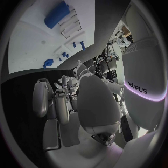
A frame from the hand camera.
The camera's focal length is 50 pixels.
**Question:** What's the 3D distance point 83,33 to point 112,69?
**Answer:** 1.71m

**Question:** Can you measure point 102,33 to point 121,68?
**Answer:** 3.41m

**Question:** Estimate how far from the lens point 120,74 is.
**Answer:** 2.58m

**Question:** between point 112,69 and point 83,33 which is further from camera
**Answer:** Point 112,69

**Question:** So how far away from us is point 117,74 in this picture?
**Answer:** 2.65m

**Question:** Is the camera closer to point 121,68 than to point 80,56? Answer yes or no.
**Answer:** No

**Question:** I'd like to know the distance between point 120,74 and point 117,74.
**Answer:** 0.26m

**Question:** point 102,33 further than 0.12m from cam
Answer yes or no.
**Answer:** Yes

